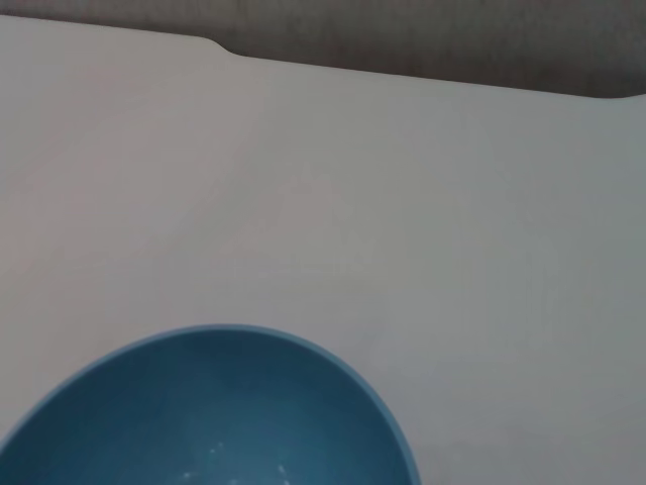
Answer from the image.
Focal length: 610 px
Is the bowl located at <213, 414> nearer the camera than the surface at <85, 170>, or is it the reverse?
the bowl located at <213, 414>
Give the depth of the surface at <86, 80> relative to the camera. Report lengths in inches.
21.3 inches
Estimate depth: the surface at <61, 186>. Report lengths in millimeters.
434 millimeters
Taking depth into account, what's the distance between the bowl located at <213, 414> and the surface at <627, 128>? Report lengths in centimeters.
34.1 centimeters
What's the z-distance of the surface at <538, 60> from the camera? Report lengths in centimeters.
48.8 centimeters
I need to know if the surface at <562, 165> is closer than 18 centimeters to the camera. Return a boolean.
false
